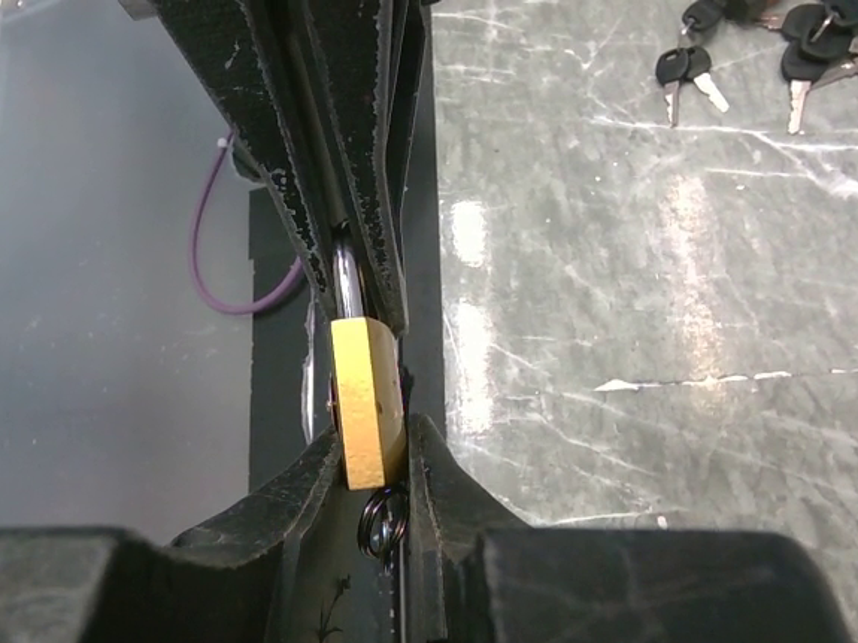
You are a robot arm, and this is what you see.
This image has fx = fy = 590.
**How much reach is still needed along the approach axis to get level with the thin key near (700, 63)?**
331 millimetres in the pointing direction.

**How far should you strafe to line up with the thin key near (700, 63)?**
It comes to 208 millimetres right.

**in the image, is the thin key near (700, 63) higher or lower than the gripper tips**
The thin key near (700, 63) is higher in the image.

